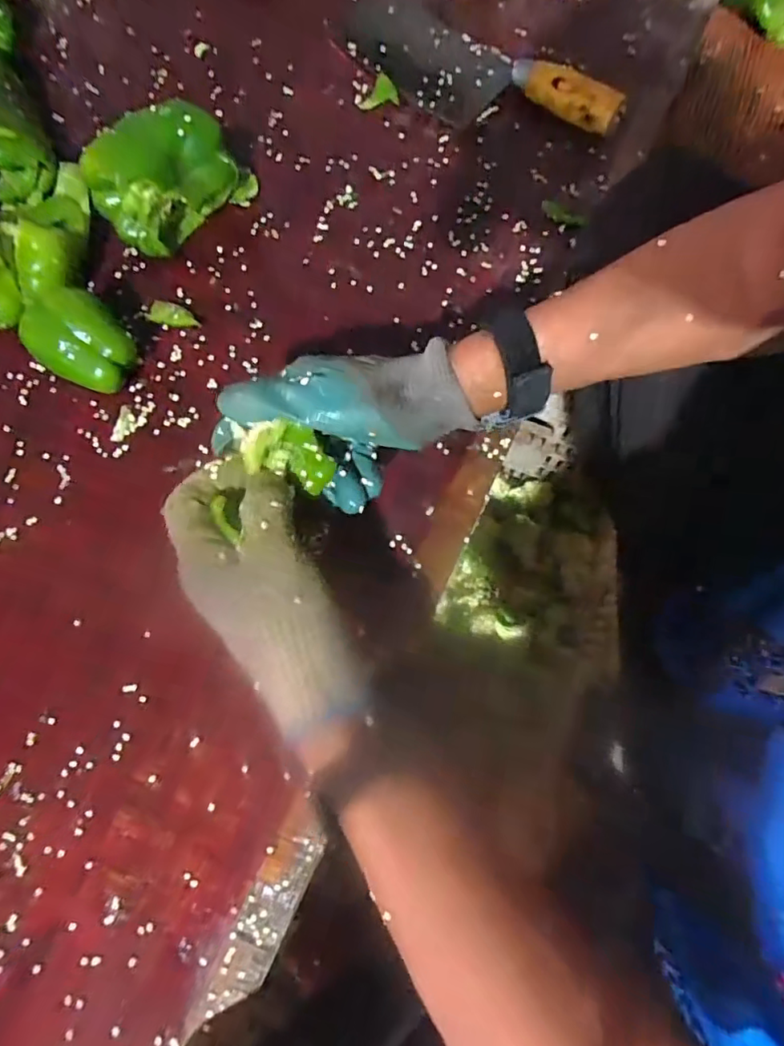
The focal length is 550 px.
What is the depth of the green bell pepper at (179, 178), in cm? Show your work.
Edge pixels: (95, 209), (220, 125)
Actual span ≈ 12.0 cm
Span in the image = √((220 − 95)² + (209 − 125)²) = 151 px
Distance = focal length × actual span ÷ span in the image = 550 × 12.0 ÷ 151 = 43.7 cm
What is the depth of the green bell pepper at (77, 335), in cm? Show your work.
Edge pixels: (27, 303), (127, 376)
Actual span ≈ 9.3 cm
Span in the image = √((127 − 27)² + (376 − 303)²) = 124 px
Distance = focal length × actual span ÷ span in the image = 550 × 9.3 ÷ 124 = 41.2 cm
